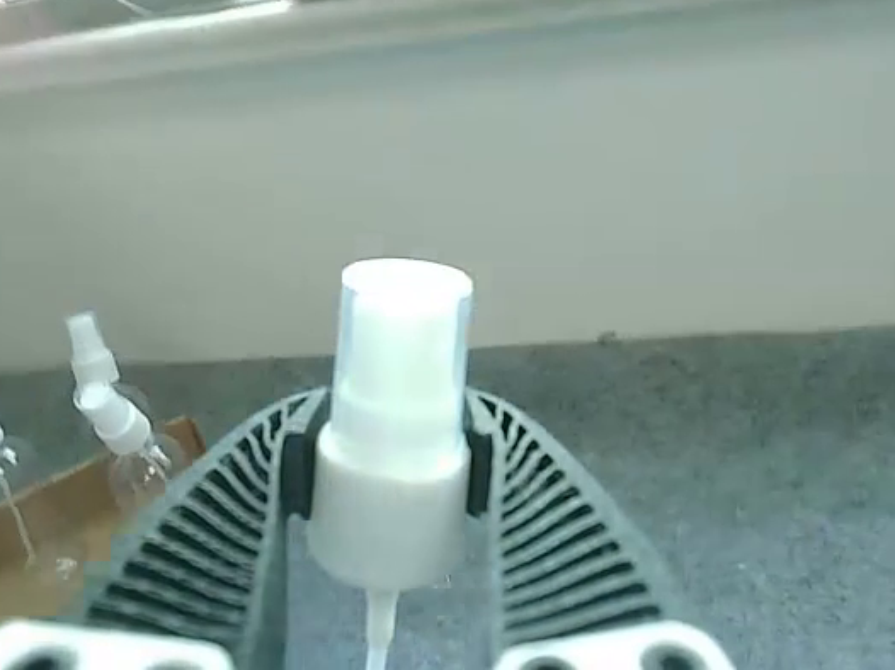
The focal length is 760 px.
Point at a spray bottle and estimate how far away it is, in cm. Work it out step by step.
Position in the image: (393, 456)
Edges: (317, 457), (468, 472)
Size in pixels = sqrt((468 - 317)^2 + (472 - 457)^2) = 152 px
True size ≈ 2.3 cm
Distance = focal length * true size / size in pixels = 760 * 2.3 / 152 = 11.5 cm
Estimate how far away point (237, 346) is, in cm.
61.9
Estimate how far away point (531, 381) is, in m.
0.54
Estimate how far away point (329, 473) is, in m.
0.12
